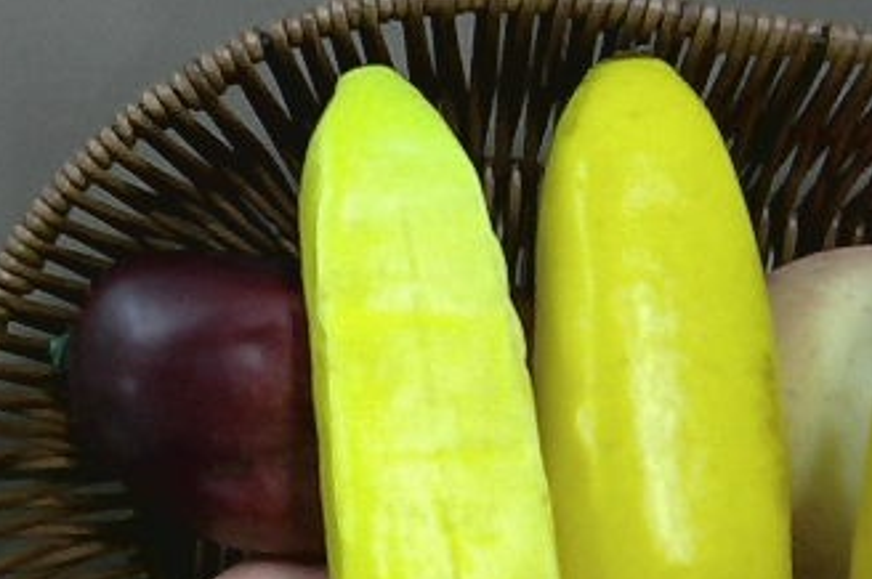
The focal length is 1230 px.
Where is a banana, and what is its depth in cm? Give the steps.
Pixel: (445, 572)
Edge pixels: (326, 494), (540, 469)
Size in pixels = sqrt((540 - 326)^2 + (494 - 469)^2) = 215 px
Physical size ≈ 3.2 cm
Distance from the camera = focal length * physical size / size in pixels = 1230 * 3.2 / 215 = 18.3 cm
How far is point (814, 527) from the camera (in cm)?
20.6
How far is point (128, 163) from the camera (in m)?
0.25
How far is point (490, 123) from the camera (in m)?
0.27
